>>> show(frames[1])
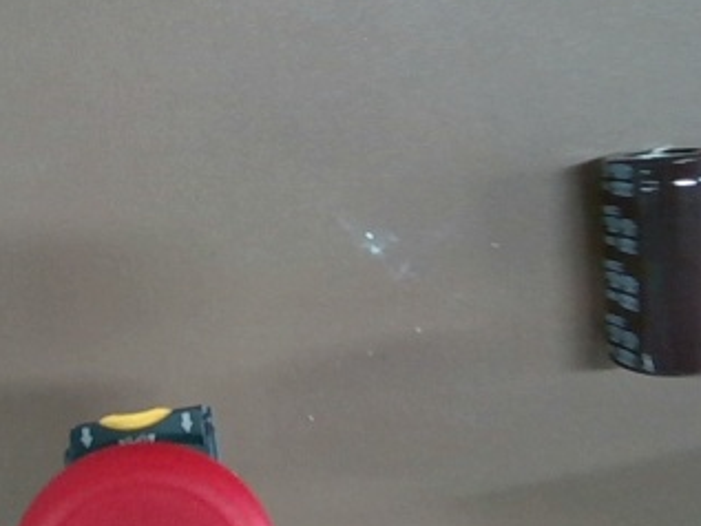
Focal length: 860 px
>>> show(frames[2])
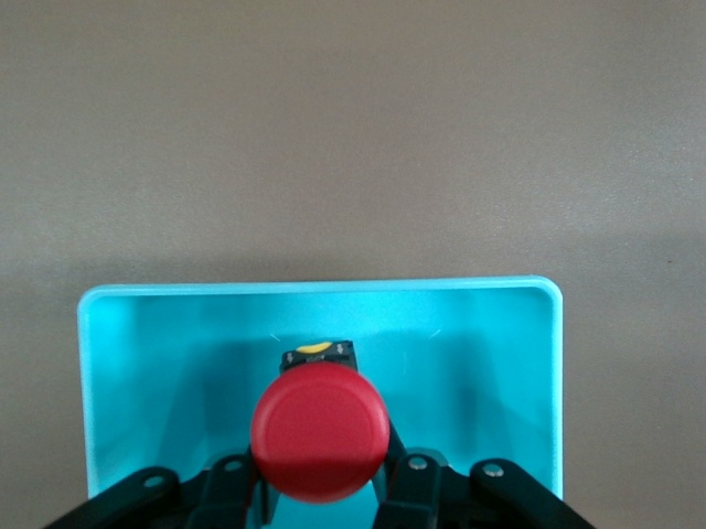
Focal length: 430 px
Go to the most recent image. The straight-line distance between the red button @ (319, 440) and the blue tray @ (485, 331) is 9.4 centimeters.
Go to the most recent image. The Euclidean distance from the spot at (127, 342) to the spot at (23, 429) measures 11.2 centimeters.
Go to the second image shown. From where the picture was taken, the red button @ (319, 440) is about 11.7 centimeters away.
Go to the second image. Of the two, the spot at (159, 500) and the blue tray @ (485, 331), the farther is the blue tray @ (485, 331).
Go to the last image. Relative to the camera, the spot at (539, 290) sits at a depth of 12.6 centimeters.
